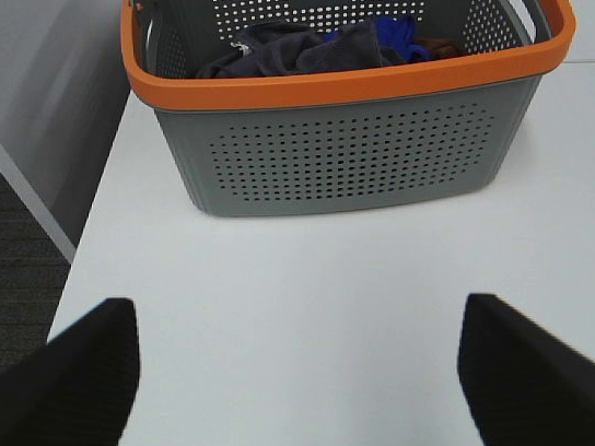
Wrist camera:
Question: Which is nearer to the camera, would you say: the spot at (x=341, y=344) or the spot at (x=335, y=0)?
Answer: the spot at (x=341, y=344)

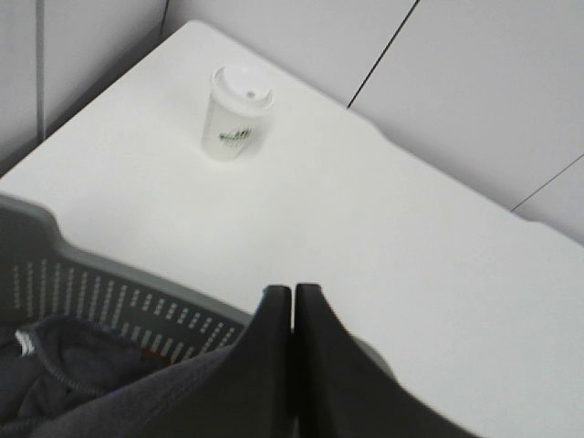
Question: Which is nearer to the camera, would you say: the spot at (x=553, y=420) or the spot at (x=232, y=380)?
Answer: the spot at (x=232, y=380)

